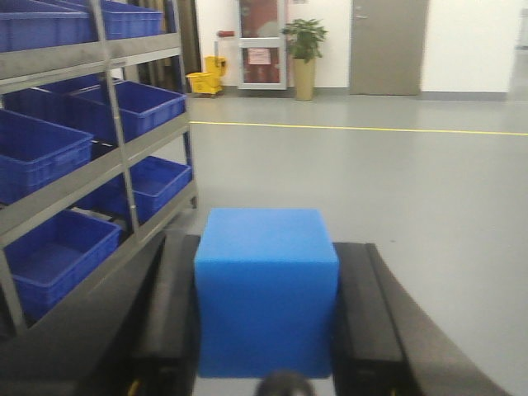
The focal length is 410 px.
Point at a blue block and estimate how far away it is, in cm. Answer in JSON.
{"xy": [266, 263], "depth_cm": 9.2}
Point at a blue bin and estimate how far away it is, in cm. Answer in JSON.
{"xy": [25, 142], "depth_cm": 141.8}
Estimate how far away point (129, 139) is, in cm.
173.2
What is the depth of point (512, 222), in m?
2.110
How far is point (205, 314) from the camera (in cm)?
9.6
